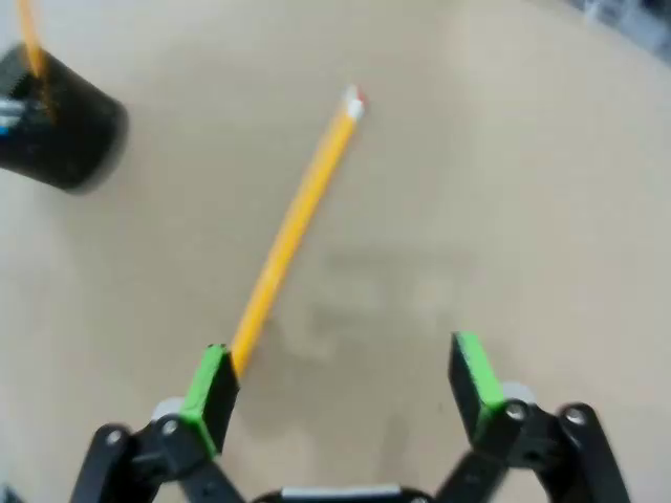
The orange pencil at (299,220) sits 8.2 in from the camera.
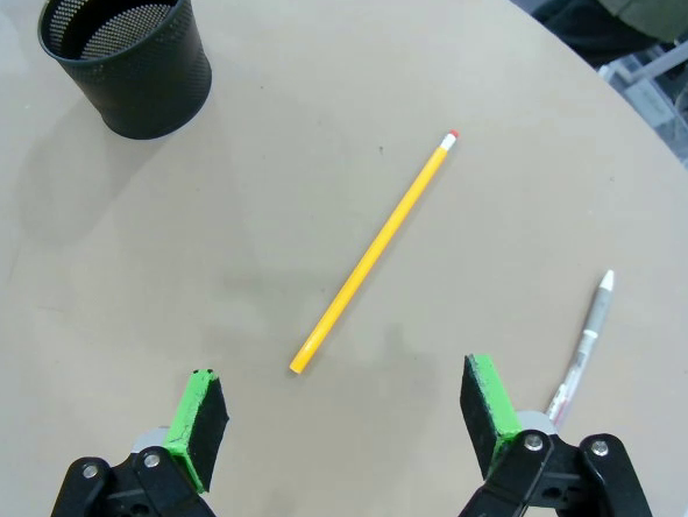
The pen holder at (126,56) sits 6.2 in from the camera.
